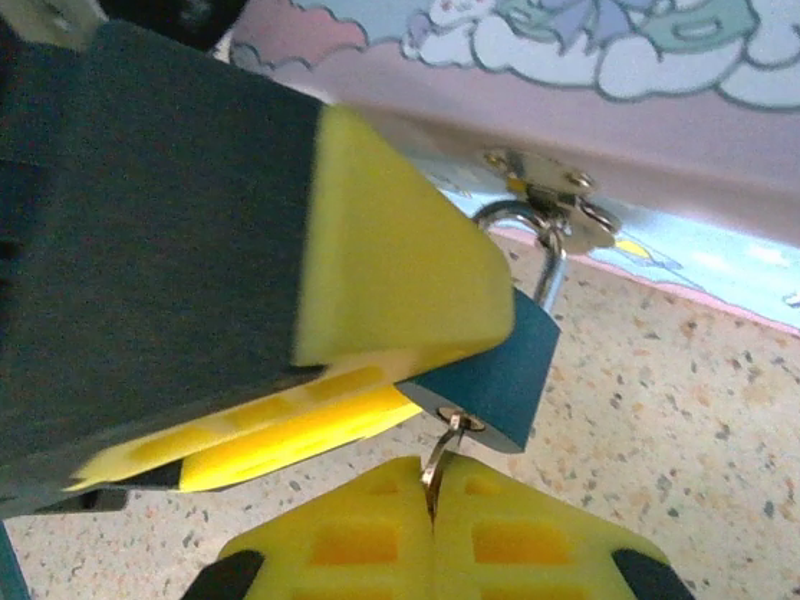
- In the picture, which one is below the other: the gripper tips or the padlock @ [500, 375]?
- The gripper tips.
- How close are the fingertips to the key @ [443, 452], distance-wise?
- Around 0.3 in.
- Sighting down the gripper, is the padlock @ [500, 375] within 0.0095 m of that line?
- No.
